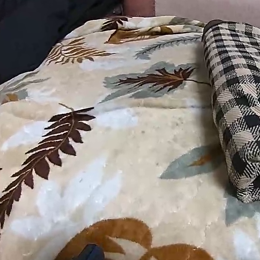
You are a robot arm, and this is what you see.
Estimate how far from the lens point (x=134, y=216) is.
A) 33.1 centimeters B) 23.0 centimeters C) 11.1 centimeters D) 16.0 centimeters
D) 16.0 centimeters
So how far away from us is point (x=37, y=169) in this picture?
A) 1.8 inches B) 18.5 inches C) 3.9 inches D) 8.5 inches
D) 8.5 inches
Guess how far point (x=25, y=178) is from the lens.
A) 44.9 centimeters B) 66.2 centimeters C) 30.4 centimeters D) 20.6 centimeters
D) 20.6 centimeters
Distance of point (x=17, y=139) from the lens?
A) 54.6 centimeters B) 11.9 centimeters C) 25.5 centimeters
C) 25.5 centimeters
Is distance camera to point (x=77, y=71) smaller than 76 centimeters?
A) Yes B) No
A) Yes
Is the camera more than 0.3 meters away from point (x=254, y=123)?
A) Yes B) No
B) No
